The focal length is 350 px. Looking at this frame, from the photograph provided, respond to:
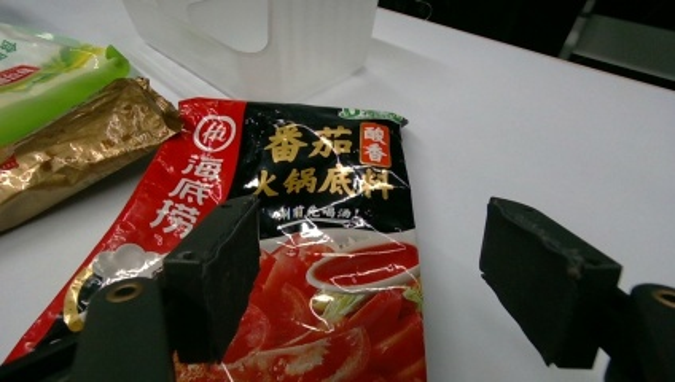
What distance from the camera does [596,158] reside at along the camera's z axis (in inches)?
9.40

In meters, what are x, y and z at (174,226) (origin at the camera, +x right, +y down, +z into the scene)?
(-0.076, 0.017, 0.162)

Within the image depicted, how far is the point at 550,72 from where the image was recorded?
0.326m

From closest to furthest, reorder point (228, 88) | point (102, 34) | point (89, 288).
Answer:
point (89, 288) < point (228, 88) < point (102, 34)

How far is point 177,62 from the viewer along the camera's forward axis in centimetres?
31.9

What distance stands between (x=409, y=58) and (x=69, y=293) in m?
0.322

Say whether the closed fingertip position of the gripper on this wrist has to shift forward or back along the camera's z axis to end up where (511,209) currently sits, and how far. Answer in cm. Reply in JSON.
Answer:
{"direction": "back", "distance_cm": 2.6}

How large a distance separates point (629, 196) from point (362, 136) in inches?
6.76

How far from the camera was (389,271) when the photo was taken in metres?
0.146

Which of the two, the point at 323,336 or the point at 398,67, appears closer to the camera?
the point at 323,336

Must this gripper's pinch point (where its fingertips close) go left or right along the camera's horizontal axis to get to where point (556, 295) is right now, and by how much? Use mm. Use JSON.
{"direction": "right", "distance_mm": 34}

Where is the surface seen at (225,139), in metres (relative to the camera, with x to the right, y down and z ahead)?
(-0.066, -0.031, 0.206)

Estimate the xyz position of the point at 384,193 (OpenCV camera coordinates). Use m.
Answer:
(0.024, 0.001, 0.175)

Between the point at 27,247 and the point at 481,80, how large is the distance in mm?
348

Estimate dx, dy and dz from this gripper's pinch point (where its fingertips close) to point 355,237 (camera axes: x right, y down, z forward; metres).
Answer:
(0.000, 0.015, 0.046)

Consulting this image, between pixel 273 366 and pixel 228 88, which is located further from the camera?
pixel 228 88

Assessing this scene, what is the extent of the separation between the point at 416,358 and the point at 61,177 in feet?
0.637

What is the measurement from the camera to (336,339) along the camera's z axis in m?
0.123

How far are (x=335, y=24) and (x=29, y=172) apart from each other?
0.673 feet

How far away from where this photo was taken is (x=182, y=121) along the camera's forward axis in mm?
210

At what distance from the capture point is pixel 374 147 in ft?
0.627

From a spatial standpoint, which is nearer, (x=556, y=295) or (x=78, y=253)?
(x=556, y=295)

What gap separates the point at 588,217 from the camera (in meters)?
0.200

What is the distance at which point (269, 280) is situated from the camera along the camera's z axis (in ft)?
0.476

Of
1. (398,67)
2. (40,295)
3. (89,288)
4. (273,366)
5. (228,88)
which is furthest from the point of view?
(398,67)

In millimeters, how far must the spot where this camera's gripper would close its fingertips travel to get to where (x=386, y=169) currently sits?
76

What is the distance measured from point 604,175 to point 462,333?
0.159 meters
